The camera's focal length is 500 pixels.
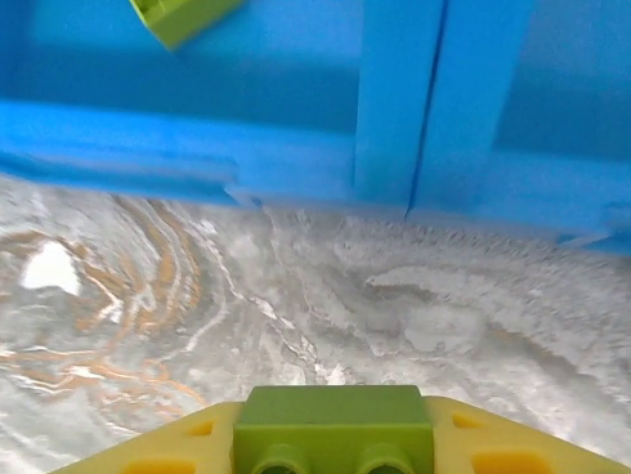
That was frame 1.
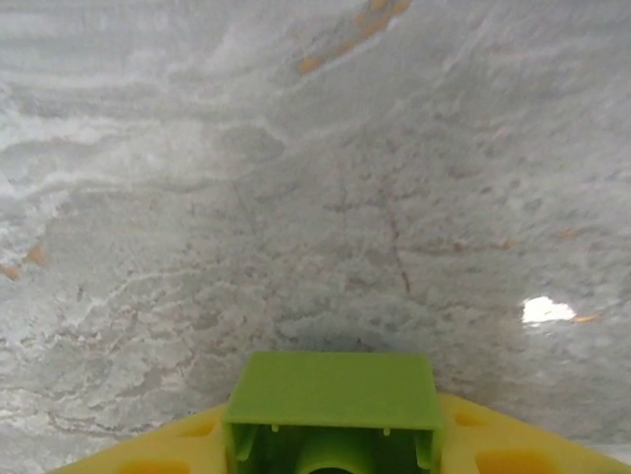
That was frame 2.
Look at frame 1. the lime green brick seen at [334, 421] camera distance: 7.3cm.
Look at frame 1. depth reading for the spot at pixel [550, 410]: 15.0cm.
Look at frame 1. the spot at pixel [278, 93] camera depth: 16.6cm.
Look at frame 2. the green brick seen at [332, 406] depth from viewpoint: 7.5cm.
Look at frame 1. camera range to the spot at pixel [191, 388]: 16.5cm.
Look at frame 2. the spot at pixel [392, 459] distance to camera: 8.2cm.
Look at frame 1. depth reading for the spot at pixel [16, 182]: 17.9cm.
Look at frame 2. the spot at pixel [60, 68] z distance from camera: 9.3cm.
